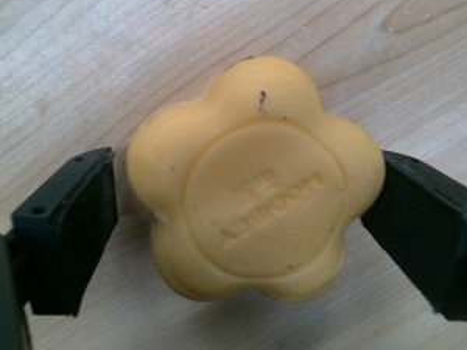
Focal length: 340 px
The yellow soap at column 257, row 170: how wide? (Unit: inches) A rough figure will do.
About 2 in, judging by the image.
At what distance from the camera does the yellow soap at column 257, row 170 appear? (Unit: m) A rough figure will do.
Approximately 0.07 m.
